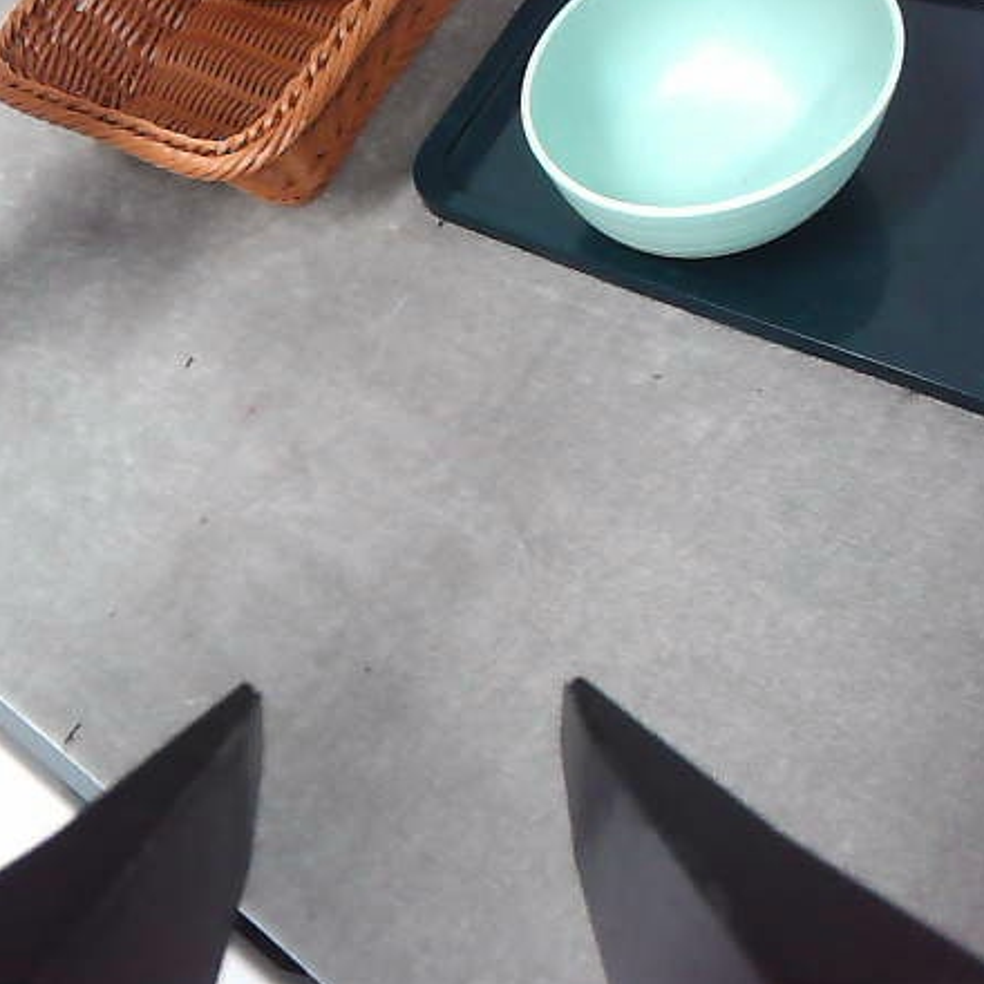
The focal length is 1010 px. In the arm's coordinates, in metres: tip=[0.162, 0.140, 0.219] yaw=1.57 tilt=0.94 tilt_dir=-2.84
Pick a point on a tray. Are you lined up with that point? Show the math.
Tray: at (969, 278)
Spot straight below the gripper: (671, 902)
Gap right in the picture ≈ 0.119 m
Gap up in the picture ≈ 0.182 m
Picture right, in the arm's axes = (cos(yaw), sin(yaw)) = (cos(1.57), sin(1.57)) = (0.001, 1.000)
Picture up, in the arm's axes = (-sin(yaw), cos(yaw)) = (-1.000, 0.001)
Move = gap right × picture right + gap up × picture up = 0.119 × (0.001, 1.000) + 0.182 × (-1.000, 0.001) = (-0.182, 0.119) m
New position = tip + move = (0.162, 0.140) + (-0.182, 0.119) = (-0.020, 0.259) m
Distance to move = √((-0.182)² + 0.119²) = 0.217 m
Lined up (within 0.02 m)? 0.217 ≥ 0.02, so no
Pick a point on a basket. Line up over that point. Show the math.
Basket: at (231, 77)
Spot straight below the gripper: (671, 902)
Gap right in the picture ≈ -0.159 m
Gap up in the picture ≈ 0.371 m
Picture right, in the arm's axes = (cos(yaw), sin(yaw)) = (cos(1.57), sin(1.57)) = (0.001, 1.000)
Picture up, in the arm's axes = (-sin(yaw), cos(yaw)) = (-1.000, 0.001)
Move = gap right × picture right + gap up × picture up = -0.159 × (0.001, 1.000) + 0.371 × (-1.000, 0.001) = (-0.371, -0.159) m
New position = tip + move = (0.162, 0.140) + (-0.371, -0.159) = (-0.209, -0.019) m
Distance to move = √((-0.371)² + (-0.159)²) = 0.404 m
Already lined up (within 0.02 m)? 0.404 ≥ 0.02, so no
